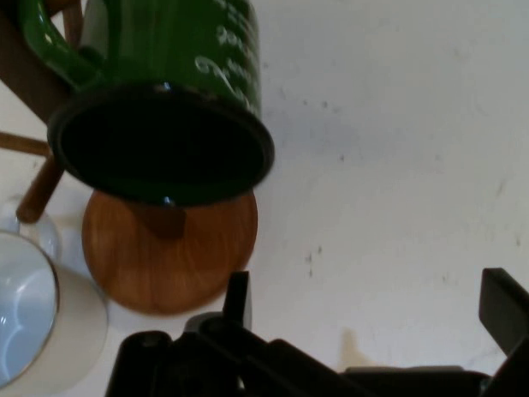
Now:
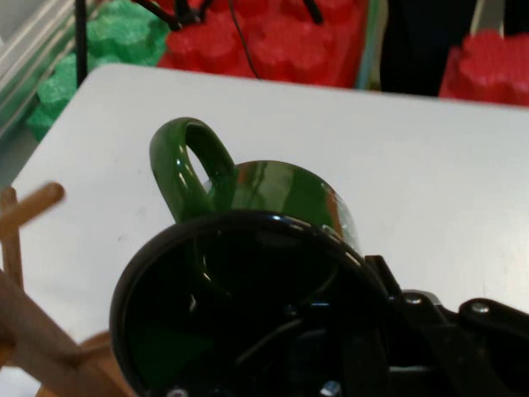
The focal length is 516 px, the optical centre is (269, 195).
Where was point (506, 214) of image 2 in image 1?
out of view
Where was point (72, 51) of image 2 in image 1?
out of view
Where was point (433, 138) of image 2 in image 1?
out of view
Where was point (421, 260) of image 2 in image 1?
[492, 94]
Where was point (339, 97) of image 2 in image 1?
out of view
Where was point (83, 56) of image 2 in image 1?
out of view
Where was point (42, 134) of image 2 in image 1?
out of view
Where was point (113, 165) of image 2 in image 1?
out of view
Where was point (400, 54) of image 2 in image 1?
out of view
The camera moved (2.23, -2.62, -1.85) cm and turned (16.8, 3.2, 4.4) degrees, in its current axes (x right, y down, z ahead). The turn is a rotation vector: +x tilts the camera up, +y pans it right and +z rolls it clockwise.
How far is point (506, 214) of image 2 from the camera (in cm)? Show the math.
Same point in image 1: out of view, so can't triangulate
Depth by eye ~ 51.6 cm
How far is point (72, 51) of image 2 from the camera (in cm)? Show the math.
Same point in image 1: out of view, so can't triangulate
Depth by eye ~ 83.7 cm
